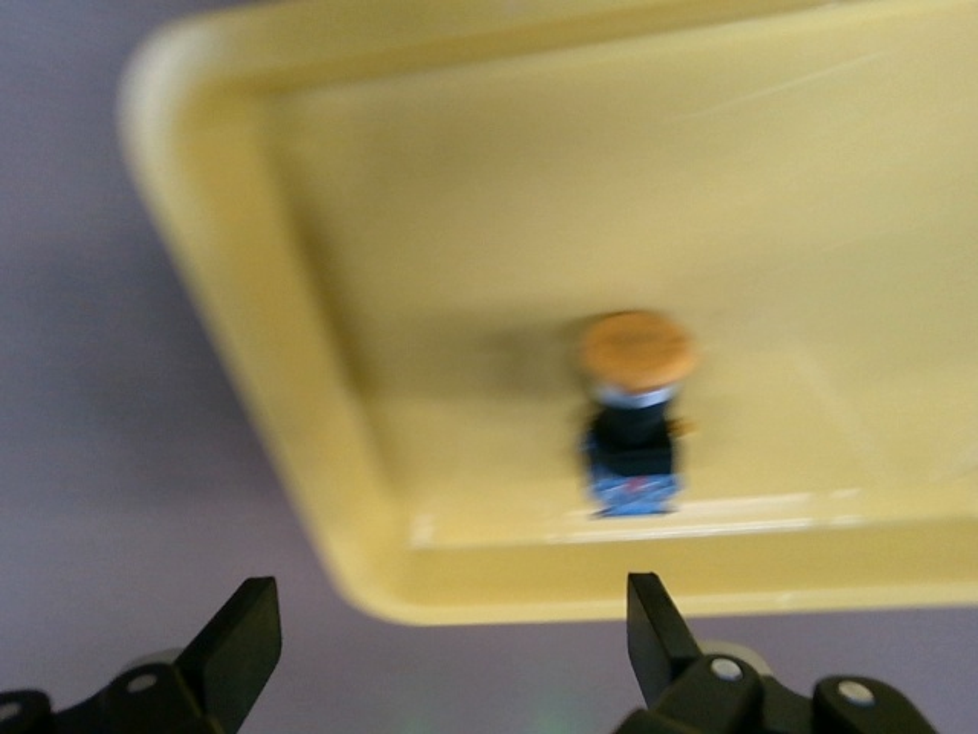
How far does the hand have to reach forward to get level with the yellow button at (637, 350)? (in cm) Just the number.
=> 4.8
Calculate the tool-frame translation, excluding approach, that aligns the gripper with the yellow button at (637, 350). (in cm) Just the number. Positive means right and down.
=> 6.2, -6.1
